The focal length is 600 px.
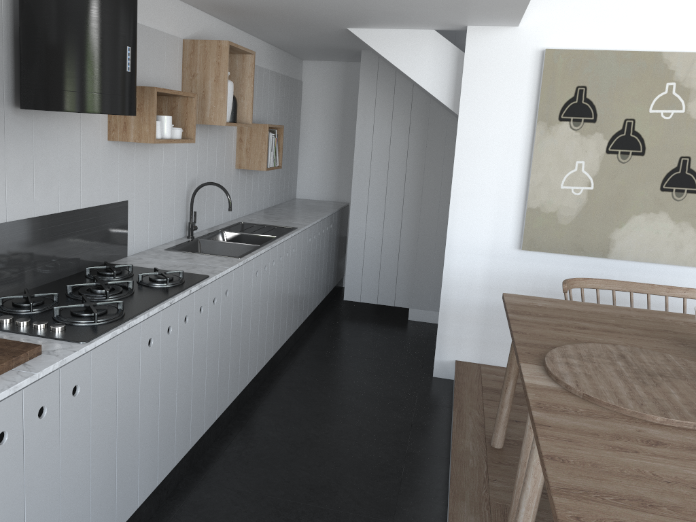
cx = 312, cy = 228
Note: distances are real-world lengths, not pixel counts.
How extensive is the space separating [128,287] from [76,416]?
2.37 ft

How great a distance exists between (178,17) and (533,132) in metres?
2.24

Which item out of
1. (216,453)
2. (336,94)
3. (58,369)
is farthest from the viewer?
(336,94)

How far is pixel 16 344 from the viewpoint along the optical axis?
5.88 ft

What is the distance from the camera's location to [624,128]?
3.52 metres

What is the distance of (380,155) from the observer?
5.15m

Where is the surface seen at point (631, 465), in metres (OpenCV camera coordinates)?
(0.72, 0.54, 1.37)

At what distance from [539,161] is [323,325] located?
2.24m

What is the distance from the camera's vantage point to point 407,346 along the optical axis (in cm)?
463

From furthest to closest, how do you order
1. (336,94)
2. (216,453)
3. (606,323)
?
(336,94) > (216,453) > (606,323)

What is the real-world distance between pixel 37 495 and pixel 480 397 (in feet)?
8.12

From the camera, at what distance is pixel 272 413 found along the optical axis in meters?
3.41

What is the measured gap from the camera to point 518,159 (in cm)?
374

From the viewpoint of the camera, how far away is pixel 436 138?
5.02 m

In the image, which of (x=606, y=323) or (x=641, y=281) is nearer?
(x=606, y=323)

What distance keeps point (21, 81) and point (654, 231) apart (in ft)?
11.2

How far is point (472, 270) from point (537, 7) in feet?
5.44

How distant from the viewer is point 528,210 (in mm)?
3716

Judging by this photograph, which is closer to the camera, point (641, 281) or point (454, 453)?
point (454, 453)

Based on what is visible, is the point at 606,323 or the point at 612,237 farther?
the point at 612,237

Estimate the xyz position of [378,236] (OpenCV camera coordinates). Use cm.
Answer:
(57, 7, 525)

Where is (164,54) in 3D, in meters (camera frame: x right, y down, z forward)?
(-0.82, -0.97, 3.32)

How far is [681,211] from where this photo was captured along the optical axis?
351 centimetres
